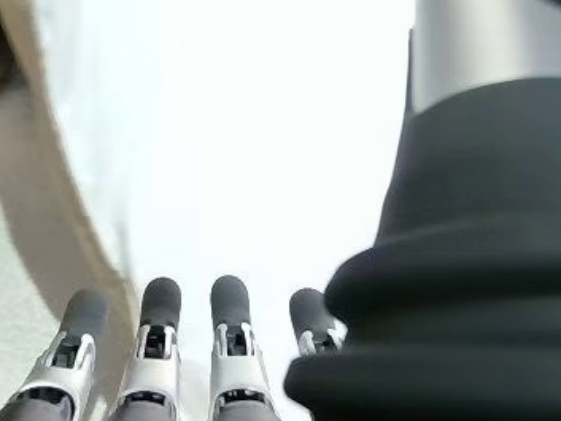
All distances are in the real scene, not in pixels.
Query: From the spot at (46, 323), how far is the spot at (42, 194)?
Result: Around 3.1 inches.
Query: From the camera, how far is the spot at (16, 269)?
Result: Roughly 11.1 inches.
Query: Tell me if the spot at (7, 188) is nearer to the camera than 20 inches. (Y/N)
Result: Y
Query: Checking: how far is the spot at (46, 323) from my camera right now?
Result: I'd estimate 11.1 inches.
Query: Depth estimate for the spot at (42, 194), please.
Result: I'd estimate 11.4 inches.
